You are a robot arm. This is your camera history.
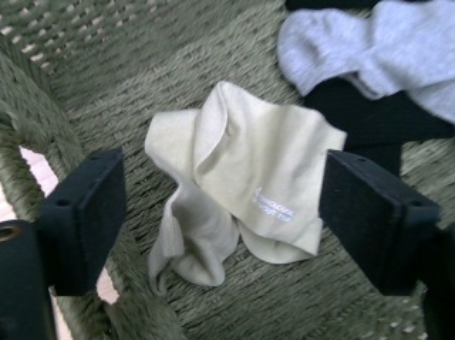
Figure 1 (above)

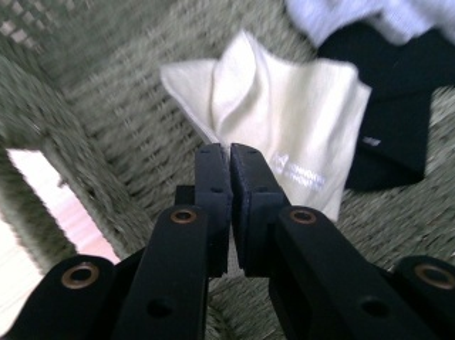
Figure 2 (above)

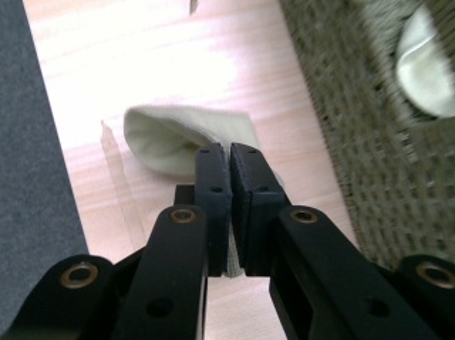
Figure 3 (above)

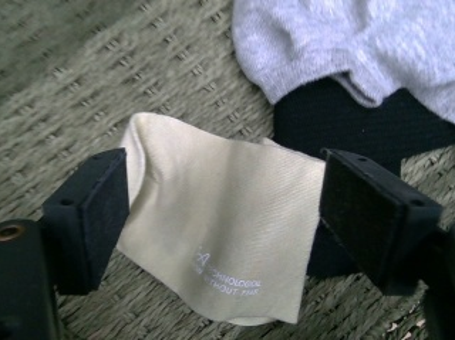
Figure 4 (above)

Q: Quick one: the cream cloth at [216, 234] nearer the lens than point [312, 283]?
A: Yes.
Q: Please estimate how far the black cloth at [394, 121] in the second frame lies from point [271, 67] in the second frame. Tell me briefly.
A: Close to 3.1 inches.
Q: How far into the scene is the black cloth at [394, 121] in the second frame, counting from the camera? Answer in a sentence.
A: The black cloth at [394, 121] in the second frame sits about 7.4 inches away.
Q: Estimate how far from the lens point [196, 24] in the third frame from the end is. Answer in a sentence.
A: I'd say 8.0 inches.
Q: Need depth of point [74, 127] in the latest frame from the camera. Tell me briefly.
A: About 5.9 inches from the camera.
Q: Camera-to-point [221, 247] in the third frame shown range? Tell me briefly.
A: Around 3.5 inches.
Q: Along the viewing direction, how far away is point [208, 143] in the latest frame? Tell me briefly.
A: Roughly 6.0 inches from the viewpoint.
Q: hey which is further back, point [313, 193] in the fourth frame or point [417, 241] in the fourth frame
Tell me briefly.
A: Farther: point [313, 193] in the fourth frame
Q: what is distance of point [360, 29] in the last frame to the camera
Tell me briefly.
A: Roughly 5.9 inches.
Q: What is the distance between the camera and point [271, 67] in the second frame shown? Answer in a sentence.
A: Its depth is about 7.2 inches.
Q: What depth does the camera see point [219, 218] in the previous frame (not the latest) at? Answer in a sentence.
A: The depth is 3.5 inches.
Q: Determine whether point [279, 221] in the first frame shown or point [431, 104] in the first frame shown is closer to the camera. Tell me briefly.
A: Going with point [279, 221] in the first frame shown.
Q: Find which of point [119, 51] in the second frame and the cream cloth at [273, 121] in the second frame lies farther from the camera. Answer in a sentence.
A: I think point [119, 51] in the second frame.
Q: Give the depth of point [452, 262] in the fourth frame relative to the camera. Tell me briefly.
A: Estimated at 2.6 inches.
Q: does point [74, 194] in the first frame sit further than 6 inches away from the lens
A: No.
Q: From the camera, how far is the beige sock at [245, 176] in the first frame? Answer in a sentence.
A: The depth is 8.0 inches.
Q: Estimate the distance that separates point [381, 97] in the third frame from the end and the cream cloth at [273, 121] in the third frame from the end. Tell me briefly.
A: Around 2.6 inches, point to point.
